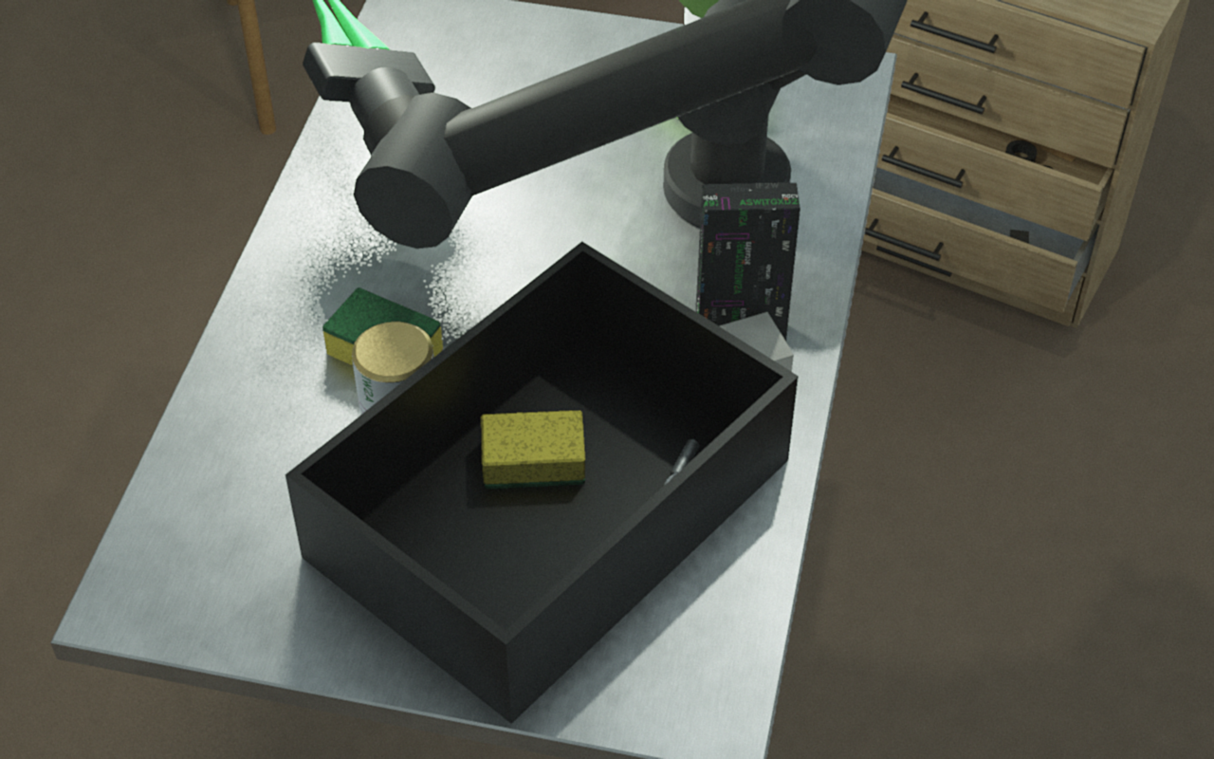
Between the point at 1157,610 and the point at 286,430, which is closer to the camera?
the point at 286,430

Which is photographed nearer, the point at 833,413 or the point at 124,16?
the point at 833,413

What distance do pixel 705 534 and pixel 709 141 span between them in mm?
442

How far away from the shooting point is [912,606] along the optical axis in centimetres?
266.2

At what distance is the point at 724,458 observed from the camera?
1658 mm

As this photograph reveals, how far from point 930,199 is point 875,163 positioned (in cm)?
100.1

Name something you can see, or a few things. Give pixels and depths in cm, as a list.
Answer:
- box [747,251]: 177.6 cm

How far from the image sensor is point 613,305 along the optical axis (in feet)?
5.97

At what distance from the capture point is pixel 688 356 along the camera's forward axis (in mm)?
1780

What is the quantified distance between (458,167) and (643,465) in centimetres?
33.1

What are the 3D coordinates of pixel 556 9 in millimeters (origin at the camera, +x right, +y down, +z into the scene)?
(-60, -435, 2235)

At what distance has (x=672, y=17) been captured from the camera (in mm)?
3539

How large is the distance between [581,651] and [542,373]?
328 millimetres

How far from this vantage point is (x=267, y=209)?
2009 millimetres

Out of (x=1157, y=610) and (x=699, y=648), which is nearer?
(x=699, y=648)

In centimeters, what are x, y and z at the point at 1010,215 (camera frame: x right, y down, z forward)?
(64.1, -26.0, 300.9)

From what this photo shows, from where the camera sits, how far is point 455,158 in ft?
5.87

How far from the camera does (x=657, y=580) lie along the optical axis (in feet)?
5.52
